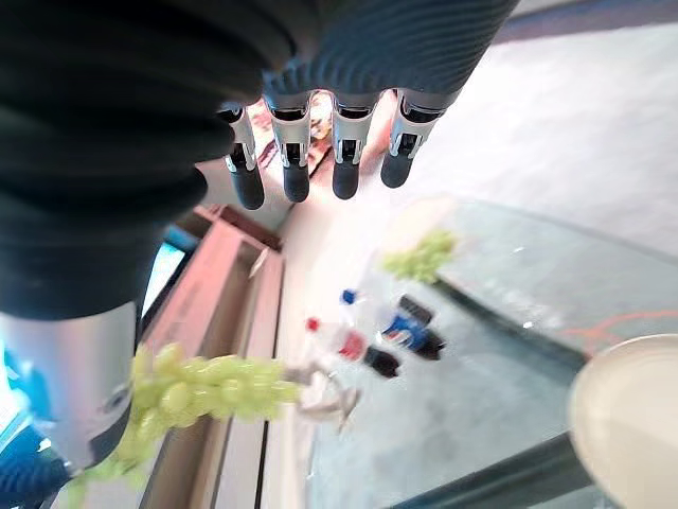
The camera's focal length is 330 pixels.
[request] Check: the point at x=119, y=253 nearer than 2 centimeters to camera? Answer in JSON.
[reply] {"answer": false}
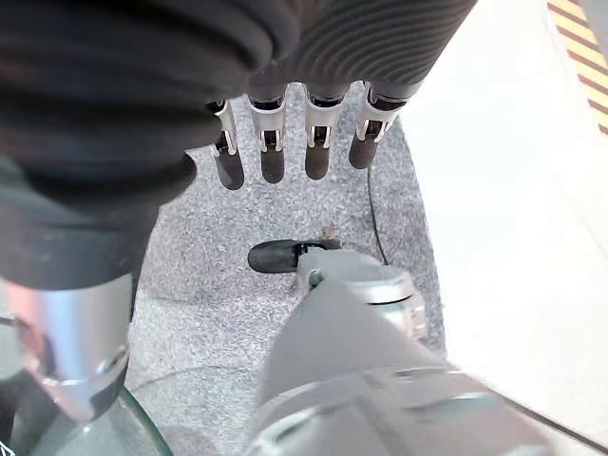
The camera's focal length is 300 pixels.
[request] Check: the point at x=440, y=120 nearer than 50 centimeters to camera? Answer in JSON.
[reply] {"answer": false}
